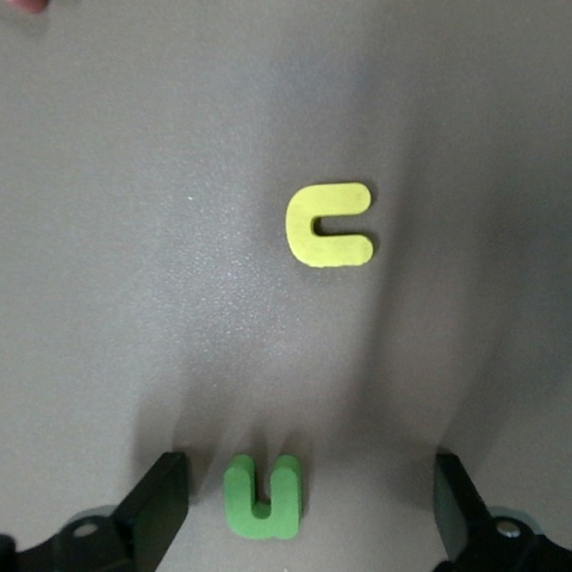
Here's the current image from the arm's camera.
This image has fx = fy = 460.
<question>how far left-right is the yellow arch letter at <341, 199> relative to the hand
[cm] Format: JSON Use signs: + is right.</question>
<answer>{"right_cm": 1.1}</answer>
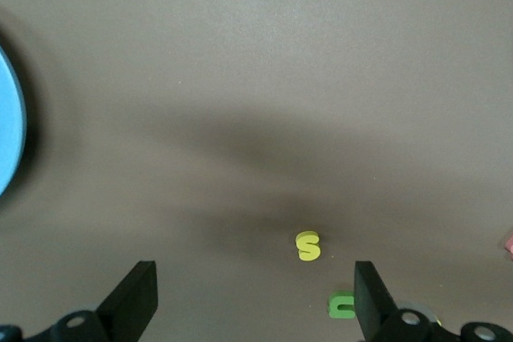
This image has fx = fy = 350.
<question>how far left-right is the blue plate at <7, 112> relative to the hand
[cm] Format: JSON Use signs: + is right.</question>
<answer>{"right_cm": -19.7}</answer>
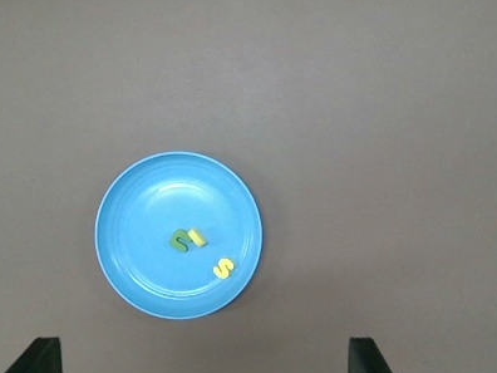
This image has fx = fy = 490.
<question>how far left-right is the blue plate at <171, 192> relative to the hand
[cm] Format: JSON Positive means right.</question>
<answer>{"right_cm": -7.1}</answer>
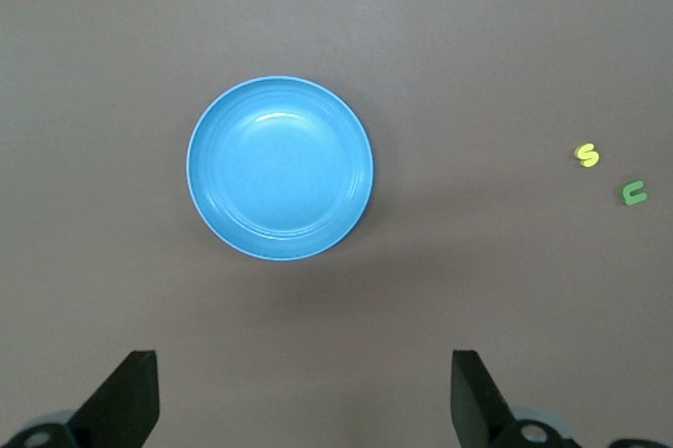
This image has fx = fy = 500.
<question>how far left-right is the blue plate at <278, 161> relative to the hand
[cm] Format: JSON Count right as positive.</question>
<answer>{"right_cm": -5.6}</answer>
